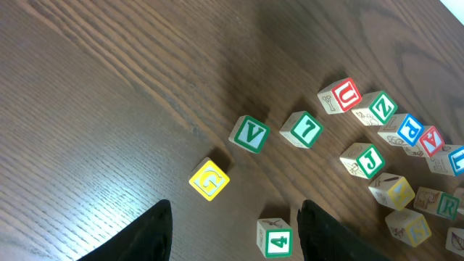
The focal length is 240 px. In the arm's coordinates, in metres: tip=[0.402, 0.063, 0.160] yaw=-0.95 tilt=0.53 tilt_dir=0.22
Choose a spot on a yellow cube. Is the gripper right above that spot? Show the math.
Yellow cube: pixel (210, 180)
Going straight down, the gripper lands at: (201, 169)
Gap right in the image ≈ 0.010 m
Gap up in the image ≈ -0.011 m
Image right, in the arm's axes = (cos(yaw), sin(yaw)) = (cos(-0.95), sin(-0.95)) = (0.582, -0.813)
Image up, in the arm's axes = (-sin(yaw), cos(yaw)) = (0.813, 0.582)
Move = gap right × image right + gap up × image up = 0.010 × (0.582, -0.813) + (-0.011) × (0.813, 0.582) = (-0.003, -0.015) m
New position = tip + move = (0.402, 0.063) + (-0.003, -0.015) = (0.399, 0.048) m
Distance to move = √((-0.003)² + (-0.015)²) = 0.015 m
Lined up (within 0.02 m)? 0.015 < 0.02, so yes
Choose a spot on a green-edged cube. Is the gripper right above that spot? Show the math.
Green-edged cube: pixel (250, 133)
Going straight down, the gripper lands at: (201, 169)
Gap right in the image ≈ 0.050 m
Gap up in the image ≈ 0.036 m
Image right, in the arm's axes = (cos(yaw), sin(yaw)) = (cos(-0.95), sin(-0.95)) = (0.582, -0.813)
Image up, in the arm's axes = (-sin(yaw), cos(yaw)) = (0.813, 0.582)
Move = gap right × image right + gap up × image up = 0.050 × (0.582, -0.813) + 0.036 × (0.813, 0.582) = (0.058, -0.020) m
New position = tip + move = (0.402, 0.063) + (0.058, -0.020) = (0.460, 0.043) m
Distance to move = √(0.058² + (-0.020)²) = 0.061 m
Lined up (within 0.02 m)? 0.061 ≥ 0.02, so no
